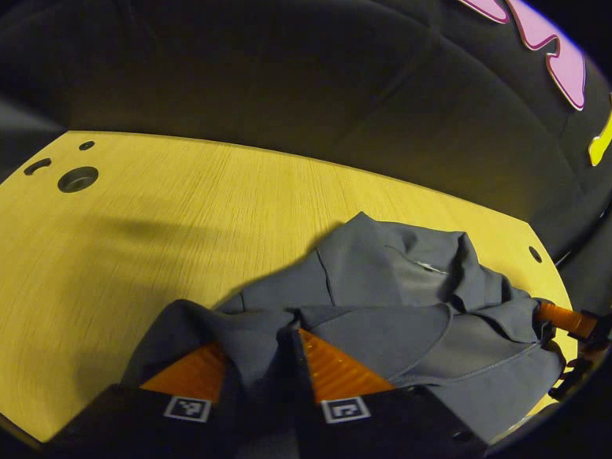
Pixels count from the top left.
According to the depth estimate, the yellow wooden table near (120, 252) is 15.5cm from the camera.
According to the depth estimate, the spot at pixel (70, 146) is 21.8cm from the camera.
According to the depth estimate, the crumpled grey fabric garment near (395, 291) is 21.5cm from the camera.
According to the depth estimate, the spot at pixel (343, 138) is 31.0cm from the camera.
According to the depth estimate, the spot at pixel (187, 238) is 19.2cm from the camera.
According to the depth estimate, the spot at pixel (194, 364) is 8.6cm from the camera.
